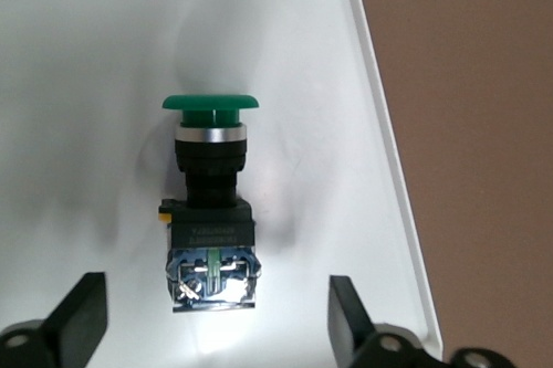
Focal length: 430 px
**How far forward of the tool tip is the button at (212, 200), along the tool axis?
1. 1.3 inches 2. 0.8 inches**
1

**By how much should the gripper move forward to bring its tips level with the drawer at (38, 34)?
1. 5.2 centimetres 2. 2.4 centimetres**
1

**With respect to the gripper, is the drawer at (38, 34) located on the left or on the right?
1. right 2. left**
2

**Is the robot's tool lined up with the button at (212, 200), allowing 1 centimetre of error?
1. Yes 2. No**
2

